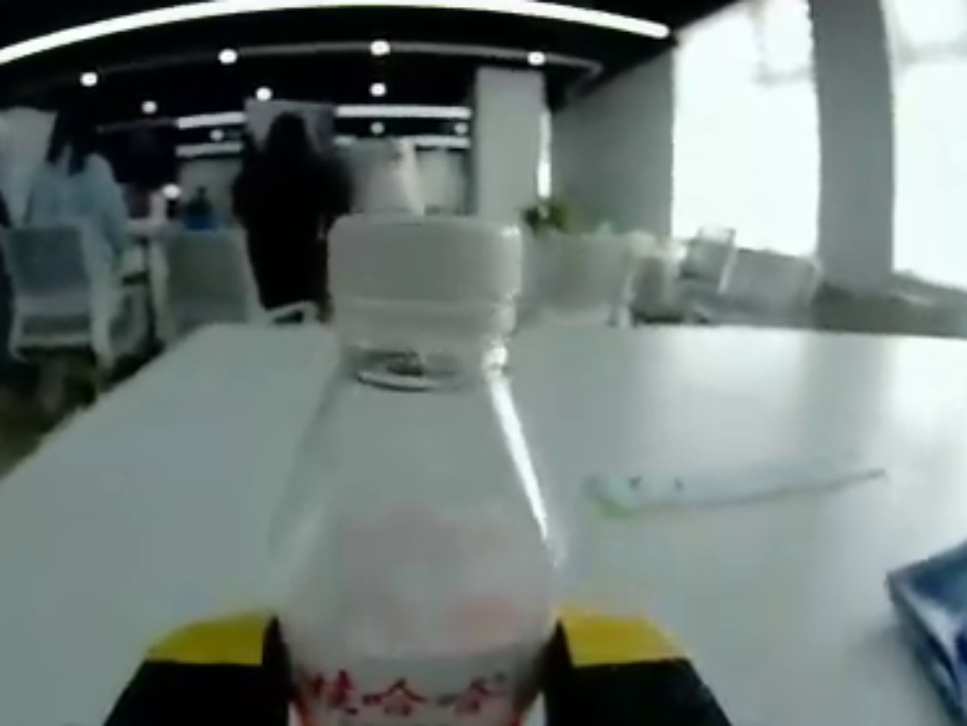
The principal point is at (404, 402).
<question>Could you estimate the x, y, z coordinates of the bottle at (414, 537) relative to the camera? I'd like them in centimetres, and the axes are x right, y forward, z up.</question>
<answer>0.1, 8.4, -2.5</answer>
